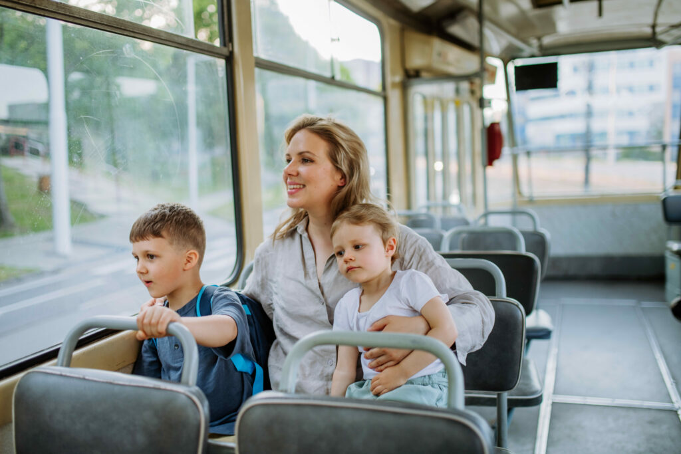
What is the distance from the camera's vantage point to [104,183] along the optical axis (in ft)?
7.29

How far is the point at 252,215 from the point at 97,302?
105 centimetres

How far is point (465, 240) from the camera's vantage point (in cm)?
399

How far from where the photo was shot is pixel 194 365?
49.4 inches

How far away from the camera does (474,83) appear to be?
6.86m

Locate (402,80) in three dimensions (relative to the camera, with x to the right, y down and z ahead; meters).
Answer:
(0.65, -1.53, 6.12)

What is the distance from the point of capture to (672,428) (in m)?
2.95

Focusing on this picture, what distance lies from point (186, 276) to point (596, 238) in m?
6.32

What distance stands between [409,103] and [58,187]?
4.68 metres

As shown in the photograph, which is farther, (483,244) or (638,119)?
(638,119)

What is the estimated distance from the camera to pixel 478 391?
2078mm

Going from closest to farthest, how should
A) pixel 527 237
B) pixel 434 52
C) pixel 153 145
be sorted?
1. pixel 153 145
2. pixel 527 237
3. pixel 434 52

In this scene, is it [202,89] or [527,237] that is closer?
[202,89]

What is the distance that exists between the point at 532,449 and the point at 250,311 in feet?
5.70

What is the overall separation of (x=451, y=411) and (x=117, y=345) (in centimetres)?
134

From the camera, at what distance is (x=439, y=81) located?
6.11 metres

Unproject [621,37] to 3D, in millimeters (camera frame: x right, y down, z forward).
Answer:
(3192, -2153, 6637)

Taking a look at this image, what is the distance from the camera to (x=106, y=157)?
2229 millimetres

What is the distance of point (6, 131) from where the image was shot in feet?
5.92

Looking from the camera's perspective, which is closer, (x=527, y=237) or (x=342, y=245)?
(x=342, y=245)

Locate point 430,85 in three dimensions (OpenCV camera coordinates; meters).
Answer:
(0.96, -1.50, 6.19)

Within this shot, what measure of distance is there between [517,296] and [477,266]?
0.97 meters

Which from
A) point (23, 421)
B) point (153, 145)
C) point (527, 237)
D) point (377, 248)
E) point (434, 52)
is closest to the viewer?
point (23, 421)
